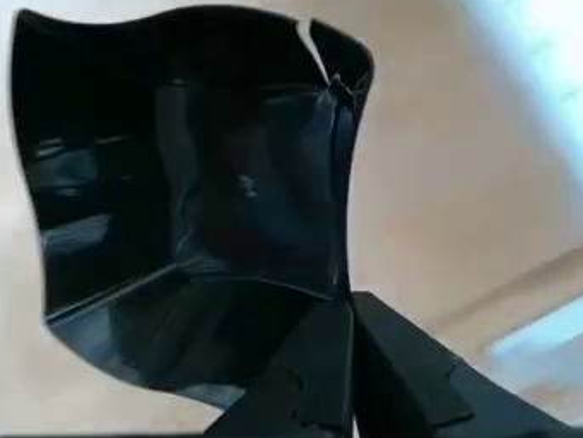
### What's the camera's distance to the wavy black plate at 187,201?
(A) 6.5 centimeters
(B) 3.1 centimeters
(C) 13.6 centimeters
(D) 28.4 centimeters
(C)

### Tell me the distance from the viewpoint to the point at 76,401.
(A) 40.3 centimeters
(B) 23.9 centimeters
(B)

### Pick the nearer of the point at 570,195 and the point at 317,313.
(A) the point at 570,195
(B) the point at 317,313
(B)

### Which is closest to the camera between the point at 308,418 and the point at 115,213?
(A) the point at 115,213
(B) the point at 308,418
(B)

